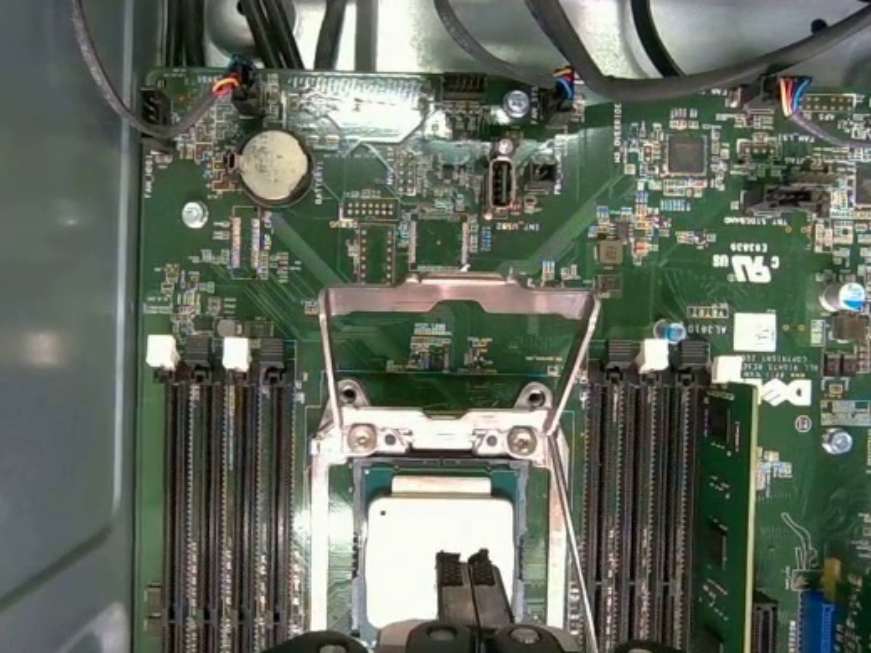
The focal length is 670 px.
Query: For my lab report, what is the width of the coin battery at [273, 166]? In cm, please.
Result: 2.4 centimetres
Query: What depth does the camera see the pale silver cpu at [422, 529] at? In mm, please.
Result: 193 millimetres
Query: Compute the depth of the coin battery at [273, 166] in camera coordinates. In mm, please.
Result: 194 millimetres
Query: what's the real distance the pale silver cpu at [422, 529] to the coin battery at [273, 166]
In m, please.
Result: 0.115 metres
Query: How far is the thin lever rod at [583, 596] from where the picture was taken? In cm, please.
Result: 20.1 centimetres
